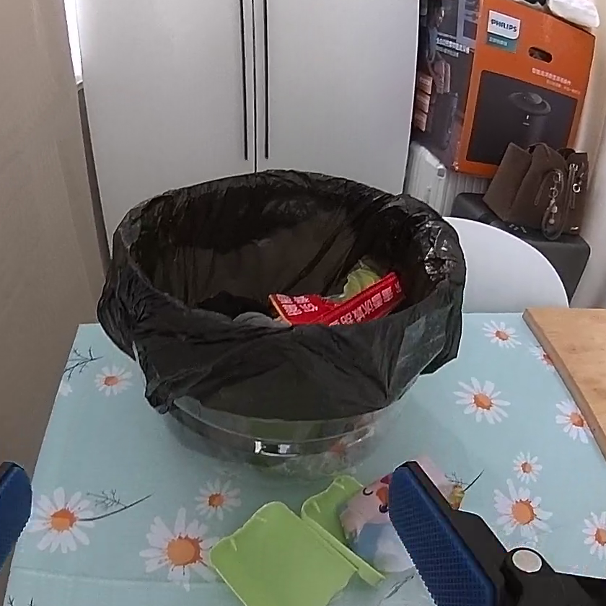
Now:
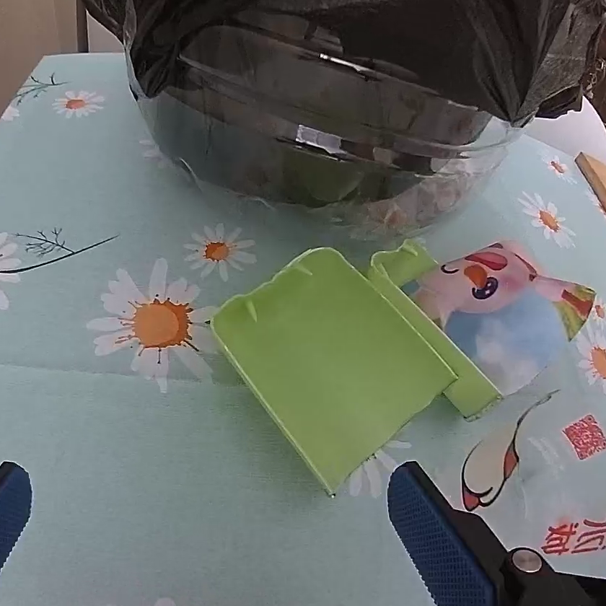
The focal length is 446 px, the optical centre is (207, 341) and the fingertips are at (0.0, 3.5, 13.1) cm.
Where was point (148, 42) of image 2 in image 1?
[154, 393]
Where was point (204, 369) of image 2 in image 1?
[211, 576]
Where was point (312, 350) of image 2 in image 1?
[267, 565]
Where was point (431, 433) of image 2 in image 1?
[355, 598]
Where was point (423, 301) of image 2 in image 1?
[346, 520]
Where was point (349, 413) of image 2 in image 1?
[290, 597]
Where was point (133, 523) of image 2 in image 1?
out of view
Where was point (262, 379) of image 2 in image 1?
[238, 585]
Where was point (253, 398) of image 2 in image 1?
[234, 595]
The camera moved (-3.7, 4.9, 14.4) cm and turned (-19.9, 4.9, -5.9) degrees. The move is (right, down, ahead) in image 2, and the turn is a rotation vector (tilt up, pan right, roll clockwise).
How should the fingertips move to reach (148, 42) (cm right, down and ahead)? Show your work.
In image 1: (154, 393)
Lens distortion: too large to triangulate
Estimated depth ≈ 15.2 cm
Right of the camera ≈ -2.4 cm
Down from the camera ≈ -12.3 cm
From the fingertips = (right, down, depth) − fingertips = (-2.4, -12.3, 15.2) − (0.0, 3.5, 13.1) = (-2.4, -15.8, 2.1) cm
Would the fingertips close on that exact spot? no
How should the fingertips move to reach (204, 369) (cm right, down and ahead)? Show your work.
In image 1: (211, 576)
Lens distortion: too large to triangulate
Estimated depth ≈ 19.6 cm
Right of the camera = (x − centre x) × depth ÷ focal length = (204 − 207) × 19.6 ÷ 446 = -0.1 cm
Down from the camera = (y − centre y) × depth ÷ focal length = (369 − 341) × 19.6 ÷ 446 = 1.2 cm
From the fingertips = (right, down, depth) − fingertips = (-0.1, 1.2, 19.6) − (0.0, 3.5, 13.1) = (-0.1, -2.3, 6.5) cm
Would the fingertips close on that exact spot? no
